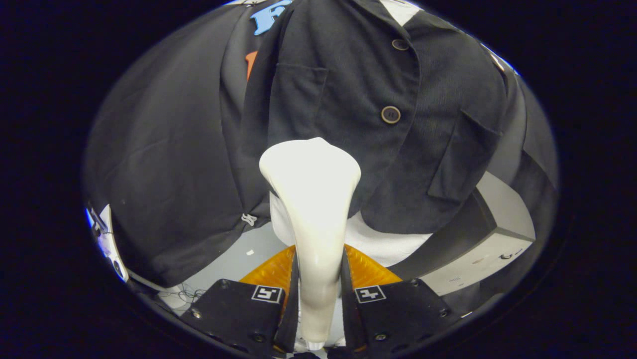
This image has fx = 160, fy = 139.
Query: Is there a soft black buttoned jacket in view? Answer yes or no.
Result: yes
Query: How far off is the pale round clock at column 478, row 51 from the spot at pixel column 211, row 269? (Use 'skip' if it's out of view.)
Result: skip
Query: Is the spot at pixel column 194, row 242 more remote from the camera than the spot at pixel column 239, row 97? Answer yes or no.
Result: yes
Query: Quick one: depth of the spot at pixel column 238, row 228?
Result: ~46.3 inches
